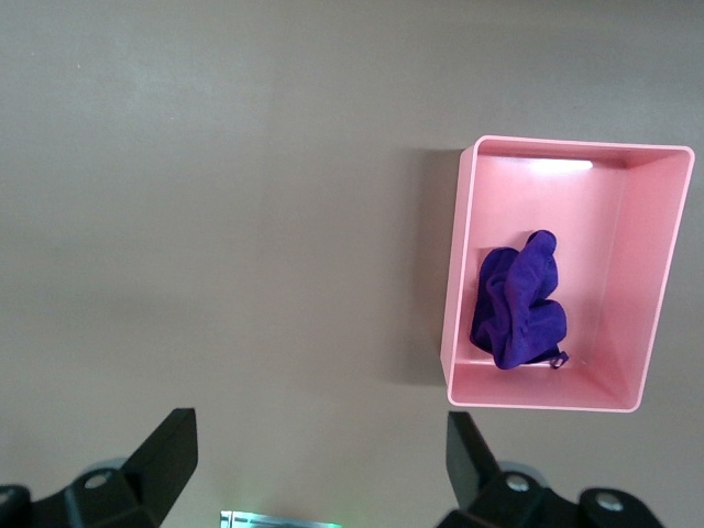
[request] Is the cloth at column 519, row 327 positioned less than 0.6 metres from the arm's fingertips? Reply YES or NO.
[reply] YES
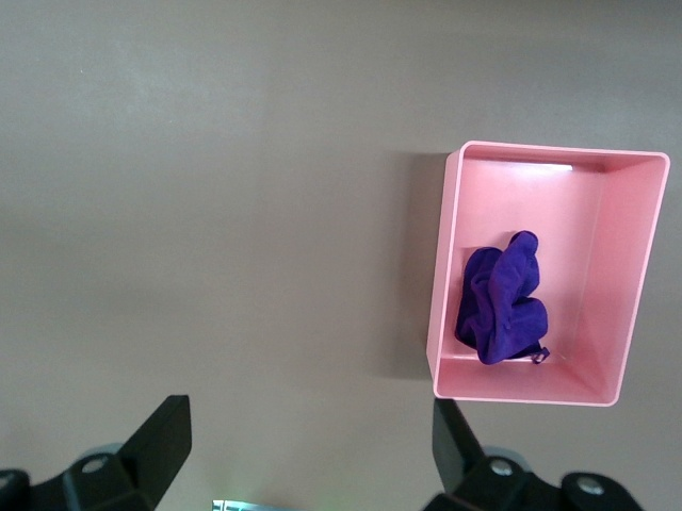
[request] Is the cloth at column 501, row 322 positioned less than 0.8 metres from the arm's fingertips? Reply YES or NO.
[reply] YES
